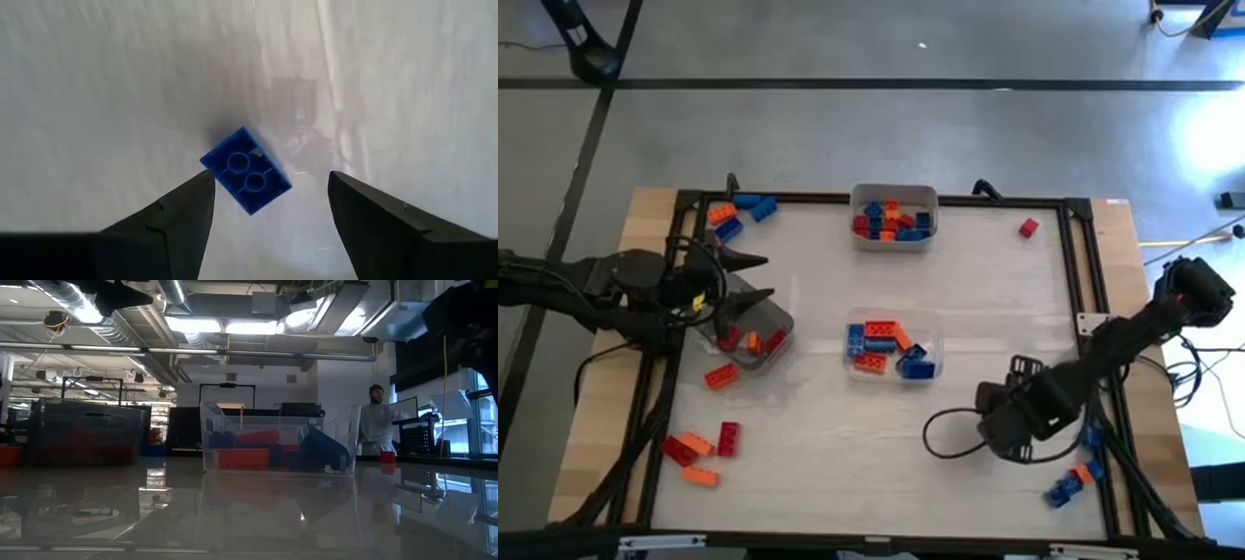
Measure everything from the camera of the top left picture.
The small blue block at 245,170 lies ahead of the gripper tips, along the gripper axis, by 2.8 cm.
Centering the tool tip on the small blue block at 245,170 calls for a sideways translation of 1.2 cm to the left.
